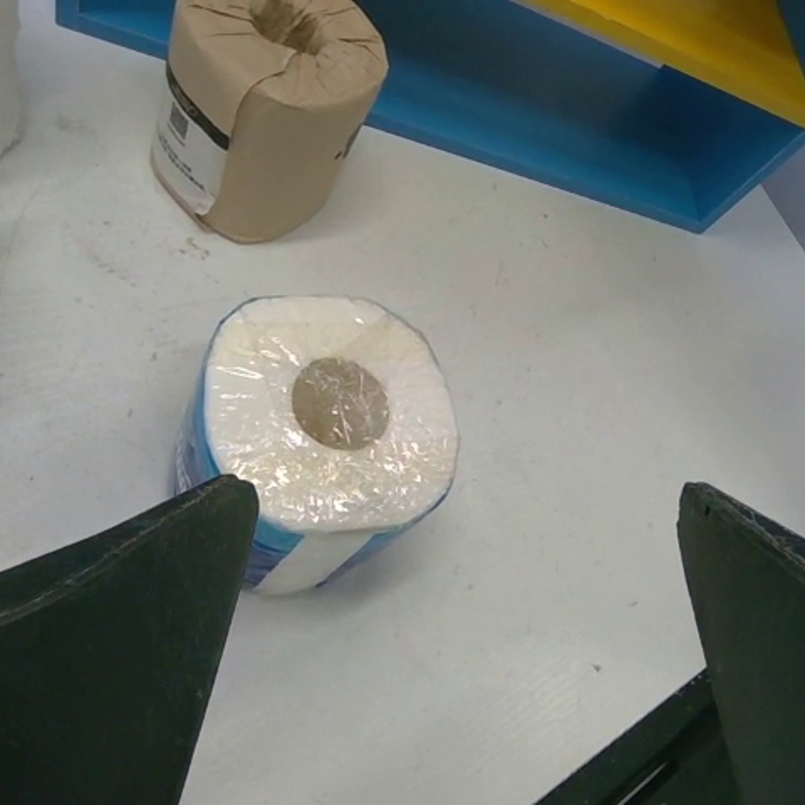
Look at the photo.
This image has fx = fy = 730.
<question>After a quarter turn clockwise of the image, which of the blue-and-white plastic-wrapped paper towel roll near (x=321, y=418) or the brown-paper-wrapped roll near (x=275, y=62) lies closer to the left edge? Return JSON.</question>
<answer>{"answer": "the blue-and-white plastic-wrapped paper towel roll"}</answer>
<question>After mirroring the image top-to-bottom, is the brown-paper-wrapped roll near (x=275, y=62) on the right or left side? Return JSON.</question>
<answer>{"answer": "left"}</answer>
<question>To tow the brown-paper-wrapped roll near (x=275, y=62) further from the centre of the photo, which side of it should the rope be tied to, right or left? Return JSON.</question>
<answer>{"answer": "left"}</answer>
